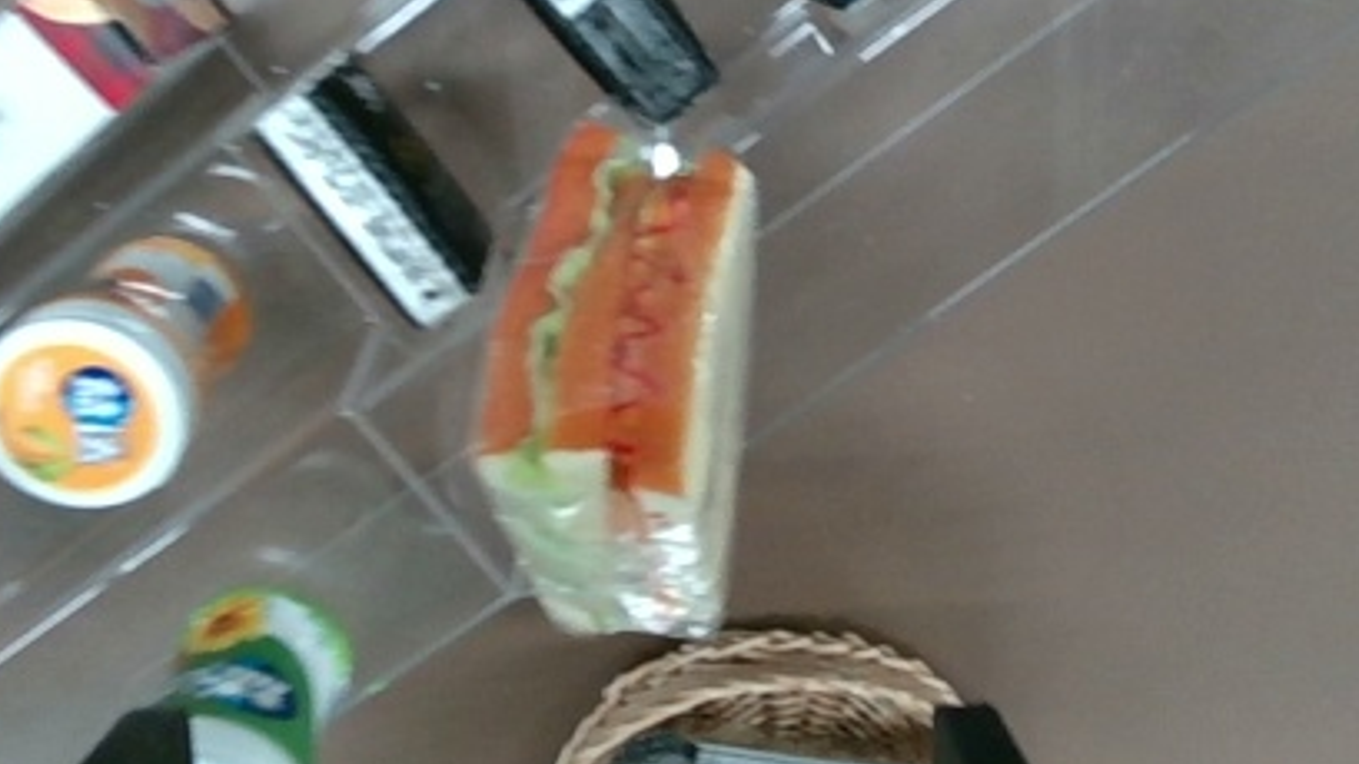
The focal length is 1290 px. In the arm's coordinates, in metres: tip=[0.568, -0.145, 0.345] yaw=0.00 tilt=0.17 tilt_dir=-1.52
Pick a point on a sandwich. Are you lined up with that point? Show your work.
Sandwich: pixel (623, 373)
Going straight down, the gripper lands at: (604, 377)
Error right in the image ≈ 0.004 m
Error up in the image ≈ -0.001 m
Image right, in the arm's axes = (cos(yaw), sin(yaw)) = (cos(0.00), sin(0.00)) = (1.000, 0.000)
Image up, in the arm's axes = (-sin(yaw), cos(yaw)) = (0.000, 1.000)
Move = error right × image right + error up × image up = 0.004 × (1.000, 0.000) + (-0.001) × (0.000, 1.000) = (0.004, -0.001) m
Target = tip + move = (0.568, -0.145) + (0.004, -0.001) = (0.572, -0.146) m
Distance to move = √(0.004² + (-0.001)²) = 0.004 m
Lined up (within 0.02 m)? 0.004 < 0.02, so yes
